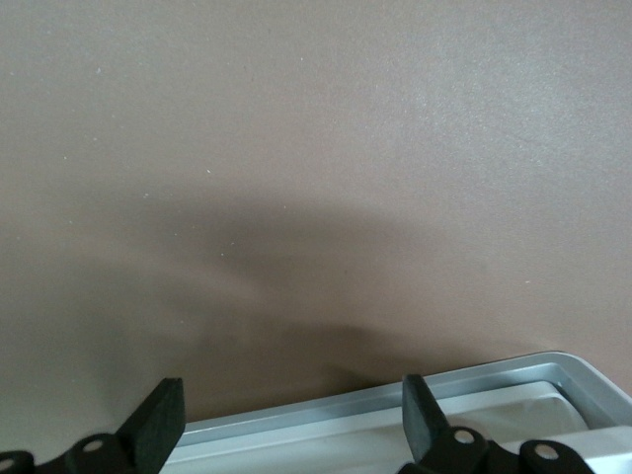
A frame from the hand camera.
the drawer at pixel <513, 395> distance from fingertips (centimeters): 11
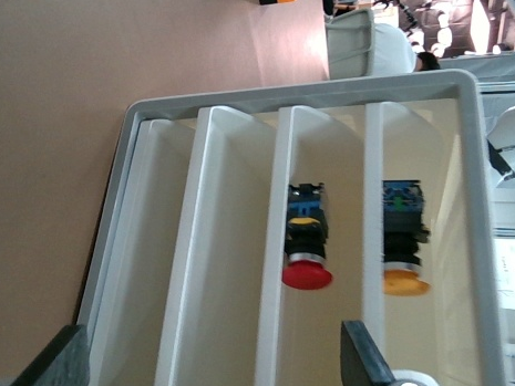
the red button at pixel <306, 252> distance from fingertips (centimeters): 16
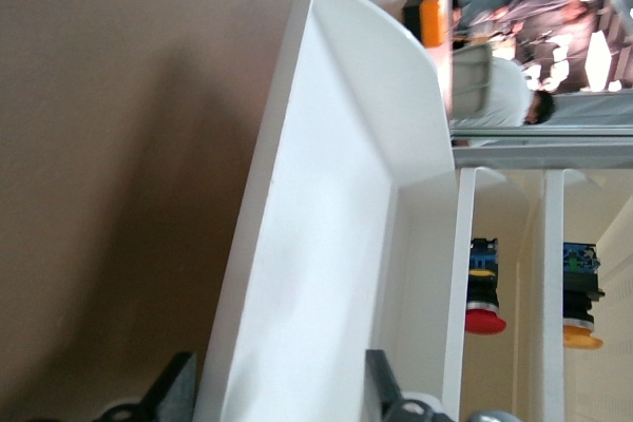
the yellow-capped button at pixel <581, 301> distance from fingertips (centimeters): 26
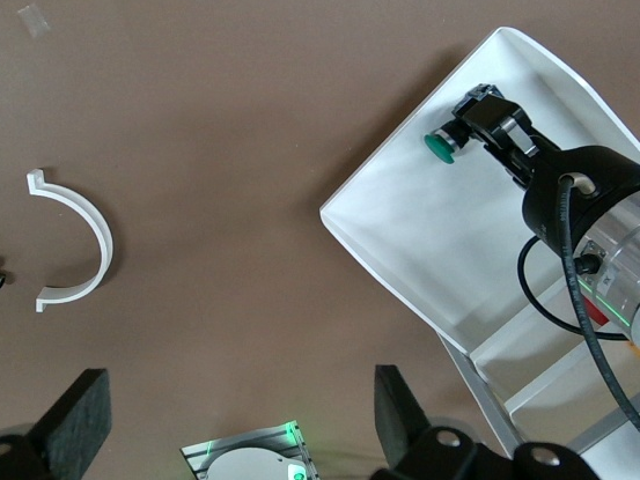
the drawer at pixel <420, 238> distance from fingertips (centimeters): 38
